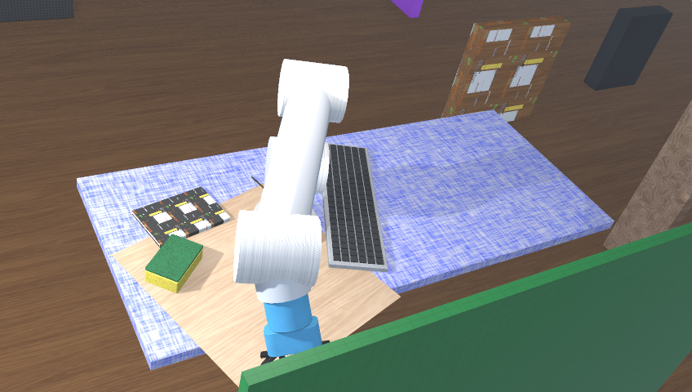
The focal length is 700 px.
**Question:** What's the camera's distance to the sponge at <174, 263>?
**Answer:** 4.5 ft

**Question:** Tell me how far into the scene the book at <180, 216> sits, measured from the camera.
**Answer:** 4.9 ft

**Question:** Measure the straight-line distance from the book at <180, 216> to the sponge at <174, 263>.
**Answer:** 0.6 ft

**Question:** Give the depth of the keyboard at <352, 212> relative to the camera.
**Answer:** 5.3 ft

